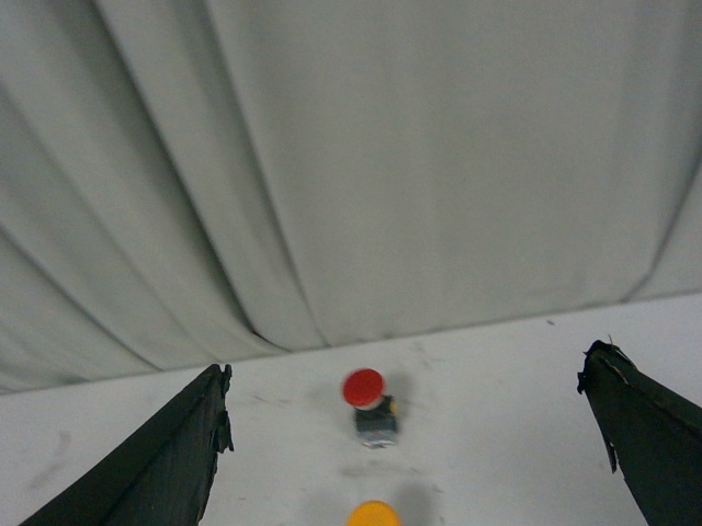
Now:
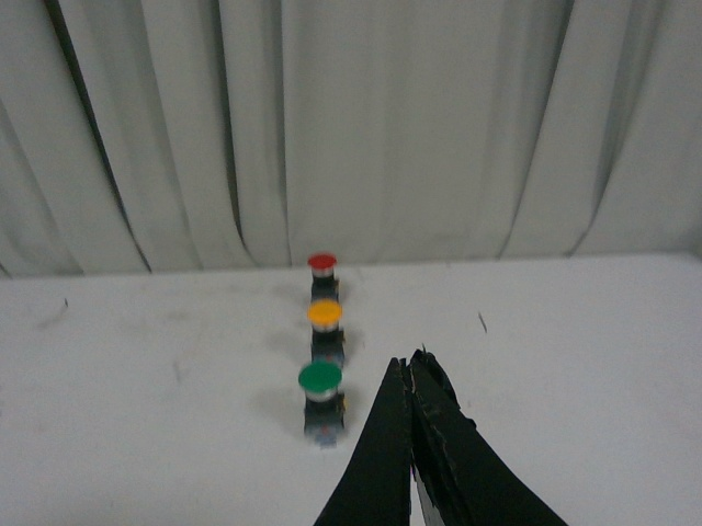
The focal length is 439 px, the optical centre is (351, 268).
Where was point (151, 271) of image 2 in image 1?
[163, 370]
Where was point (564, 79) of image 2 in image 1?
out of view
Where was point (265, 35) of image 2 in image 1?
[201, 67]
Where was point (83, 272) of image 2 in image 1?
[88, 380]
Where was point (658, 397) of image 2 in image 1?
out of view
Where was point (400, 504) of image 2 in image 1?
on the gripper
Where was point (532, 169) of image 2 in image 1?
[695, 183]
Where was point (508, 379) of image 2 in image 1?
out of view
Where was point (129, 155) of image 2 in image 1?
[77, 264]
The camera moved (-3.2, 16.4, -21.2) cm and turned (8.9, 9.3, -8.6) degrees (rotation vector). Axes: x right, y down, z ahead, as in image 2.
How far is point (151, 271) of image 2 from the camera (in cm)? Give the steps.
Same point in image 1: (163, 370)
Lens distortion: small
Without the rotation = (163, 370) rotated by (-8.9, -9.3, 8.6) degrees = (38, 419)
Shift in y = 419 - 271 = 148 px
Pixels from centre = 419 - 268 = 151 px
Depth = (focal length * move down - pixels from centre * move ahead) / shift = (439 * 16.4 - 151 * (-21.2)) / 148 = (7199.6 - (-3201.2)) / 148 = 10400.8 / 148 = 70.3 cm
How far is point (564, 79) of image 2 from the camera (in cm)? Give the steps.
Same point in image 1: out of view, so can't triangulate
Depth: about 53.7 cm
